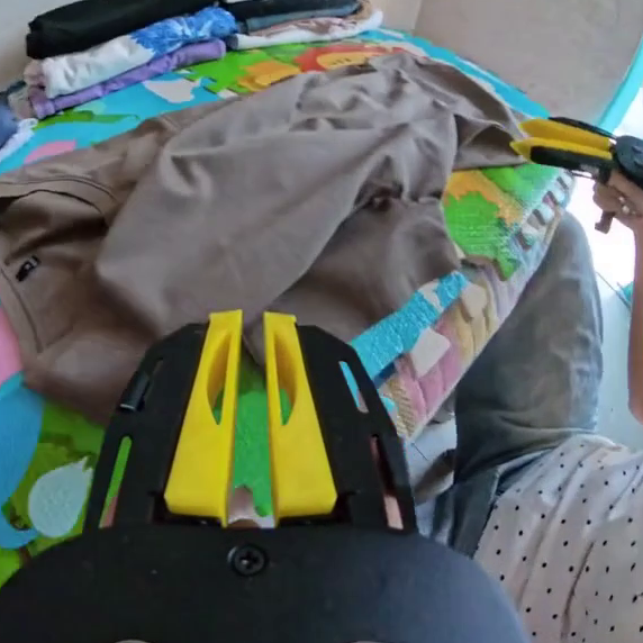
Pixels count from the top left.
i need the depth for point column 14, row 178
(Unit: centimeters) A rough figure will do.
20
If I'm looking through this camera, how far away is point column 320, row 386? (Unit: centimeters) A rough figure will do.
9
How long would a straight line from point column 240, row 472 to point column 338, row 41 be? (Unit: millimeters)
842
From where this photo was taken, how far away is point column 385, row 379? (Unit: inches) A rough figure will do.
9
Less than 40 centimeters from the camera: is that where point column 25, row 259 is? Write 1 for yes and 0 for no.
1
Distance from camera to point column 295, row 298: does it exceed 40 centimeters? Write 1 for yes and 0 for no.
0
